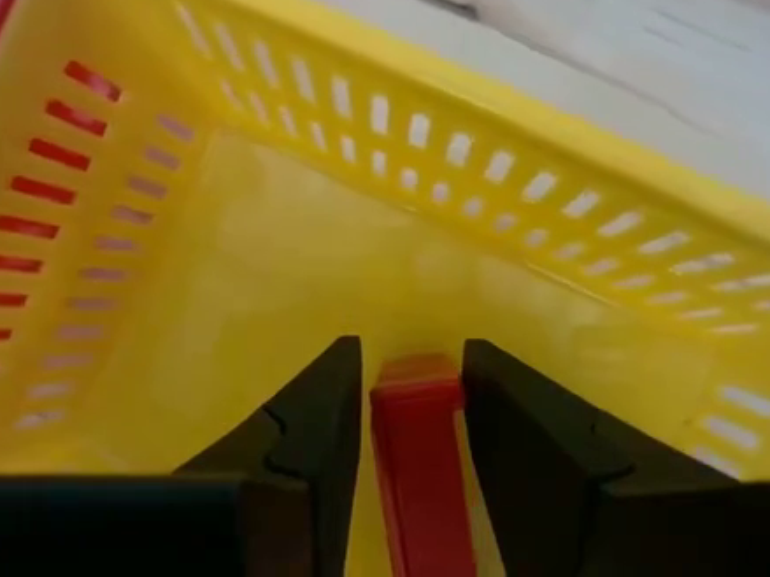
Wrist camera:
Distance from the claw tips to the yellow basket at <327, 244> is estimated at 3.8 cm.
